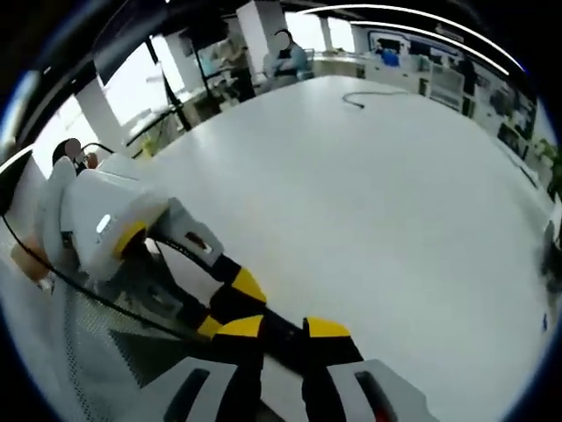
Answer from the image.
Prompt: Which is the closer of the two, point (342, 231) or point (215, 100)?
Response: point (342, 231)

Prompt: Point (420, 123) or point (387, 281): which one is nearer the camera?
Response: point (387, 281)

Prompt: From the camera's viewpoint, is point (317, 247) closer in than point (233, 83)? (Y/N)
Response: Y

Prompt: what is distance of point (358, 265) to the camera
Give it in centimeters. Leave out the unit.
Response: 19.0

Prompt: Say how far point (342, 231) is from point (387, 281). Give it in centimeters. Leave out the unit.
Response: 8.1

